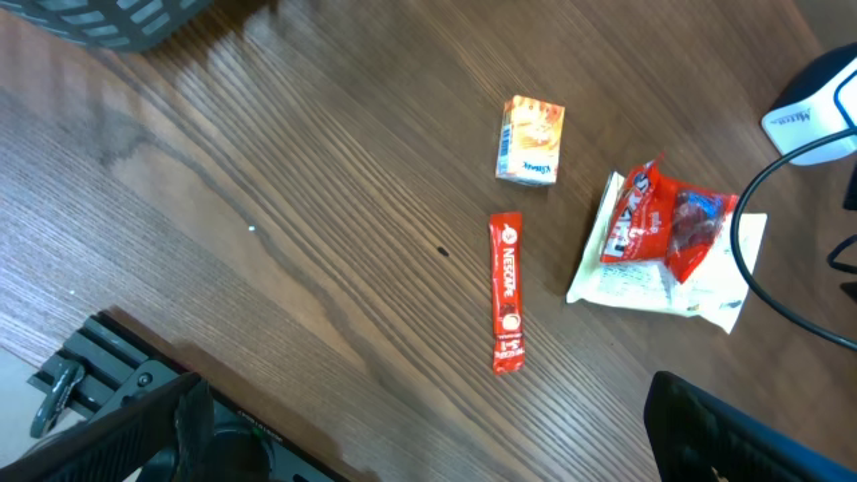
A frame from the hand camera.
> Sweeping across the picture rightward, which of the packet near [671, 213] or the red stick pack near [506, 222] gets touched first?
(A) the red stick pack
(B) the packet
A
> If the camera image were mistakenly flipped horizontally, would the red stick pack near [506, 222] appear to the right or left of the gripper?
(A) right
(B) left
B
